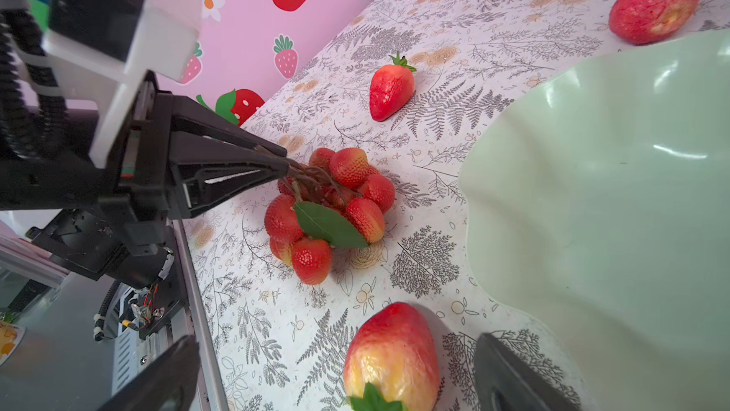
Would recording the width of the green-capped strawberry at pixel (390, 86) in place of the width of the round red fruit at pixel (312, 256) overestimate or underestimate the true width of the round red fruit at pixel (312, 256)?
overestimate
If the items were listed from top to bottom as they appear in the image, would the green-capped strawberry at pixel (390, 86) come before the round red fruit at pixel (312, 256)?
yes
